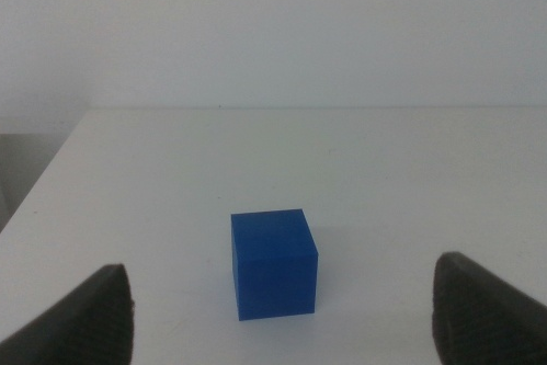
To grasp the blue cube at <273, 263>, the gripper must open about 2.1 in.
